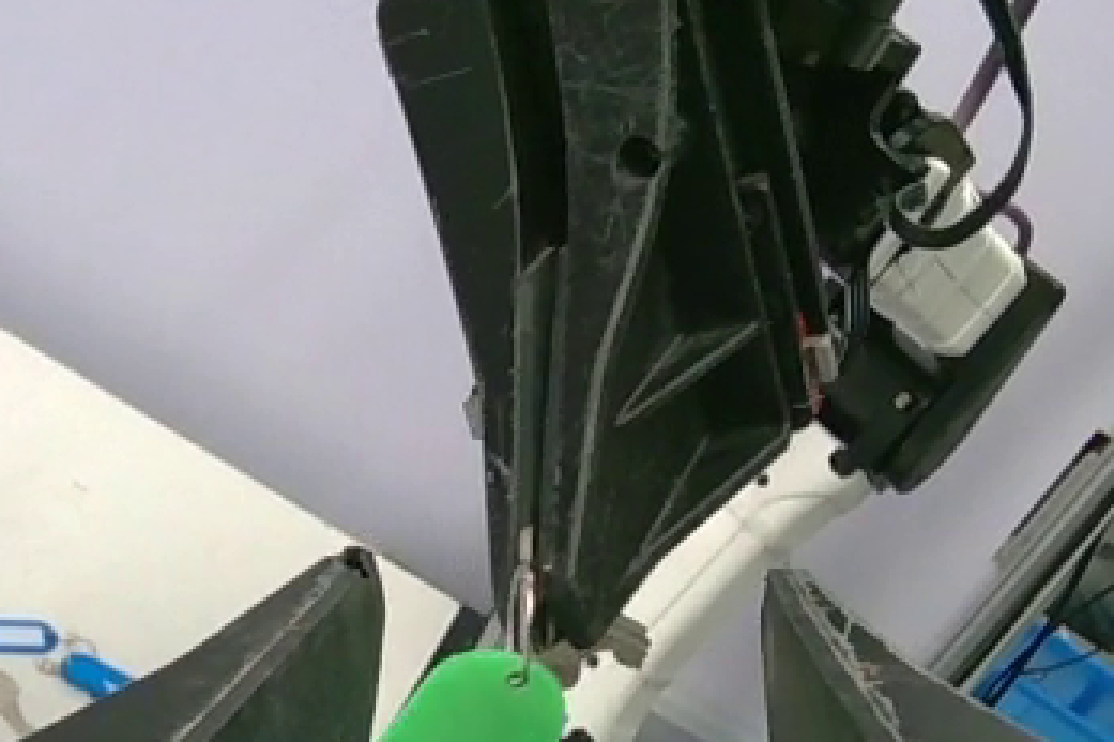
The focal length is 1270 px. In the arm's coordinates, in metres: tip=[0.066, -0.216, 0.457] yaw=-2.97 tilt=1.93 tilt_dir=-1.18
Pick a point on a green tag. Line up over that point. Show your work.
Green tag: pixel (479, 724)
Going straight down, the gripper lands: below the picture
Error right in the picture ≈ 0.004 m
Error up in the picture ≈ 0.013 m
Picture right, in the arm's axes = (cos(yaw), sin(yaw)) = (cos(-2.97), sin(-2.97)) = (-0.985, -0.171)
Picture up, in the arm's axes = (-sin(yaw), cos(yaw)) = (0.171, -0.985)
Move = error right · picture right + error up · picture up = 0.004 · (-0.985, -0.171) + 0.013 · (0.171, -0.985) = (-0.002, -0.013) m
Target = tip + move = (0.066, -0.216) + (-0.002, -0.013) = (0.064, -0.229) m
Distance to move = √((-0.002)² + (-0.013)²) = 0.013 m
Lined up to begin with (within 0.02 m)? 0.013 < 0.02, so yes
